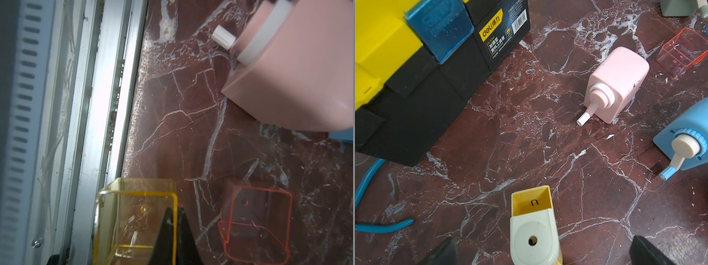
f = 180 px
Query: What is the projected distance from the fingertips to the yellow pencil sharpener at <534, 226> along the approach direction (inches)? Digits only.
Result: 2.3
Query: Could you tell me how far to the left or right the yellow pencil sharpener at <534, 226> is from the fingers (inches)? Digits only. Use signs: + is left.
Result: +0.4
